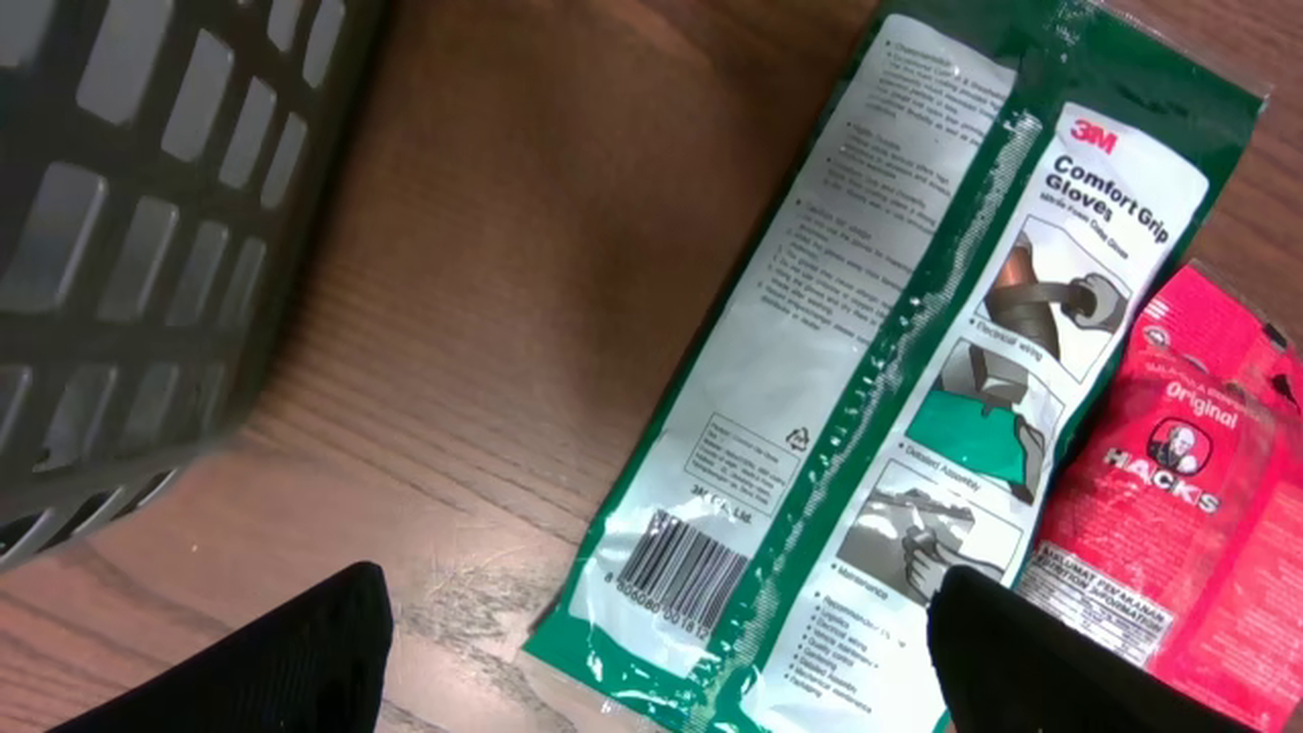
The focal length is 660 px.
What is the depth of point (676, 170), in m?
0.242
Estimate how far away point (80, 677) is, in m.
0.229
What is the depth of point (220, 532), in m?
0.232
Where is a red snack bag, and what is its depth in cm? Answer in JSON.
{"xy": [1165, 571], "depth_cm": 21.0}
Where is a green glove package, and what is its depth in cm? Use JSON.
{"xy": [988, 212], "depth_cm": 22.5}
